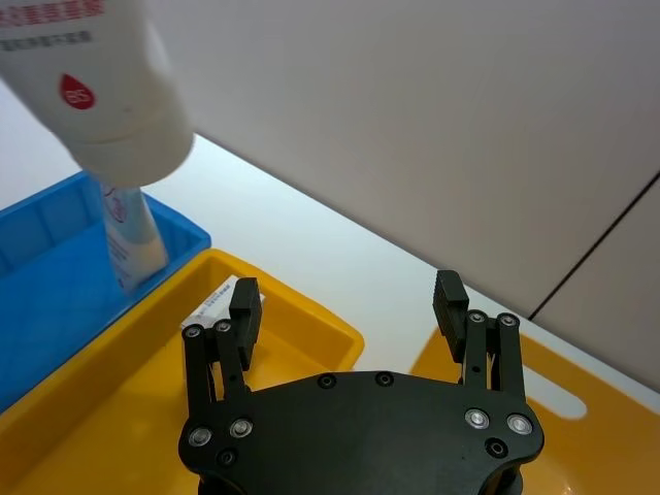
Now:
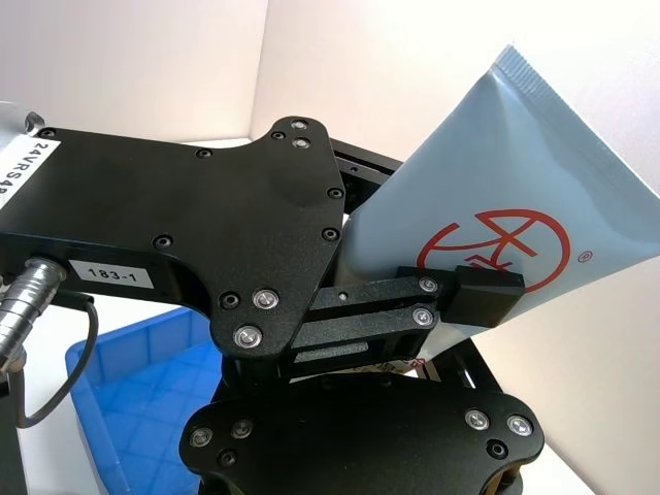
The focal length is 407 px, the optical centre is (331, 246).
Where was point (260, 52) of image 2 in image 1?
out of view
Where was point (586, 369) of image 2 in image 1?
[402, 167]
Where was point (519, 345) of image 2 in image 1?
[349, 169]
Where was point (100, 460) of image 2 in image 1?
out of view
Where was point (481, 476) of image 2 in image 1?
on the gripper
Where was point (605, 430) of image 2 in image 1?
[429, 215]
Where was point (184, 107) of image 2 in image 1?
out of view
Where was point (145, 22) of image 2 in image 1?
out of view
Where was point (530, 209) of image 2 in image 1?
out of view
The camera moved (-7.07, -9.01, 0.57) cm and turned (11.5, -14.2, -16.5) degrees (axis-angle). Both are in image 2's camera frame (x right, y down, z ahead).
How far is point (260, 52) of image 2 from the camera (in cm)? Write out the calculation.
In image 1: out of view, so can't triangulate
Depth ≈ 83.9 cm
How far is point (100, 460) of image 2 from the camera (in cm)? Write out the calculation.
In image 1: out of view, so can't triangulate
Depth ≈ 30.7 cm
